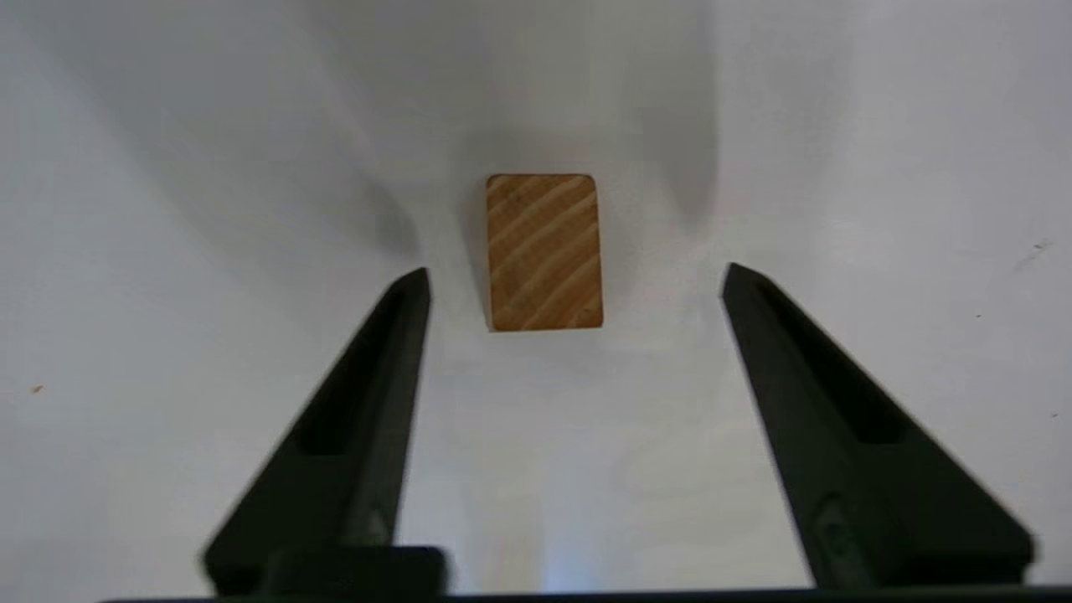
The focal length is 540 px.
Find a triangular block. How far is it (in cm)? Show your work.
Position in the image: (544, 251)
Opposite edges: (538, 174), (544, 330)
Size in the image = √((544 − 538)² + (330 − 174)²) = 156 px
Real size ≈ 3.5 cm
Depth = focal length × real size / size in the image = 540 × 3.5 / 156 = 12.1 cm
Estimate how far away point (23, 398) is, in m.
0.149
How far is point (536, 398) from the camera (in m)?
0.178
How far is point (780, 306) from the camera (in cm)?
10.6
